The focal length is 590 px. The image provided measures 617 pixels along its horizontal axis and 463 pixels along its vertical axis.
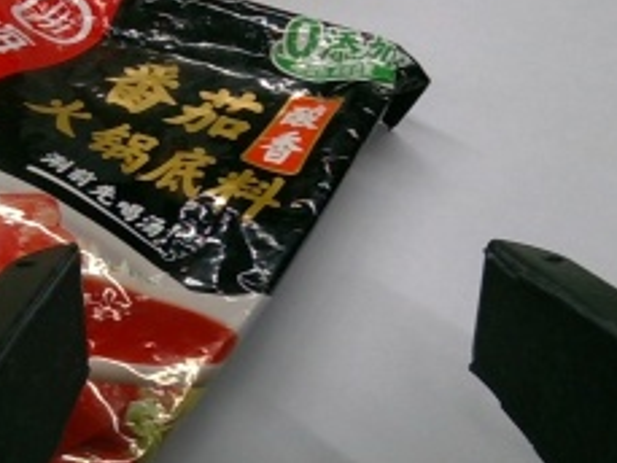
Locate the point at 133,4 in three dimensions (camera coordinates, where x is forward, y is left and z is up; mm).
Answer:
(190, 59, 76)

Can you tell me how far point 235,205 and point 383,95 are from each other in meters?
0.057

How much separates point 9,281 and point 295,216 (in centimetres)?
7.7

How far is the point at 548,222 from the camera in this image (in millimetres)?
186

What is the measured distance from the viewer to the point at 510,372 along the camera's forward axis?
94 millimetres

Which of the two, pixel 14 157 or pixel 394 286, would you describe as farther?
pixel 394 286

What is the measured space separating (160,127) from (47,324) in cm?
9.8

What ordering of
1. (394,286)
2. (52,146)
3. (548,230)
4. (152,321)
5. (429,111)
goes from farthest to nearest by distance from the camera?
(429,111)
(548,230)
(394,286)
(52,146)
(152,321)

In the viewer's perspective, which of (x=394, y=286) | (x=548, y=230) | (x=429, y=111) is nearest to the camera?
(x=394, y=286)

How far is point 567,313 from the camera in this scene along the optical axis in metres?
0.081

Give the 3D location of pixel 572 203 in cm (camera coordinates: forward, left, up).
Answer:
(19.2, -8.0, 0.9)

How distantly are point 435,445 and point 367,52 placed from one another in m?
0.108

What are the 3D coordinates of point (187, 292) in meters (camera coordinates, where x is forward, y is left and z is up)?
(0.124, 0.026, -0.013)

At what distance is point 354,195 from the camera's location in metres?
0.184

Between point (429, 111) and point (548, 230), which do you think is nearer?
point (548, 230)

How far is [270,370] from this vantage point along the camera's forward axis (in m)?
0.143

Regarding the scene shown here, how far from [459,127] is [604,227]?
0.055m

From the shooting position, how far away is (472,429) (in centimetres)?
14.1

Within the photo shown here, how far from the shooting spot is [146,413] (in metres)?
0.106

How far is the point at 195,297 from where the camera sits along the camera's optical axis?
12.3cm

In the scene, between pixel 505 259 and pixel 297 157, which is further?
pixel 297 157

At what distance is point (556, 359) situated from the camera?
3.30 inches
